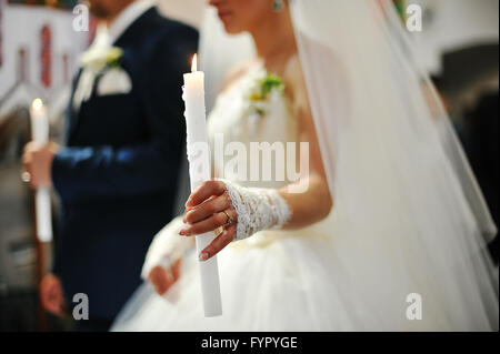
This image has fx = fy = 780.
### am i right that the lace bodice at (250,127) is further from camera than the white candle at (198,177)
yes

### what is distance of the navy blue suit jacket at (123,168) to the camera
139.5 cm

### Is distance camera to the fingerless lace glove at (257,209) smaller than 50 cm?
no

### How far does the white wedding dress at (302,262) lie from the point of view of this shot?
123.4 cm

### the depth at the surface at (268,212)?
106.3 cm

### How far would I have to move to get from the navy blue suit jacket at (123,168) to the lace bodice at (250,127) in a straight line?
26.0 cm

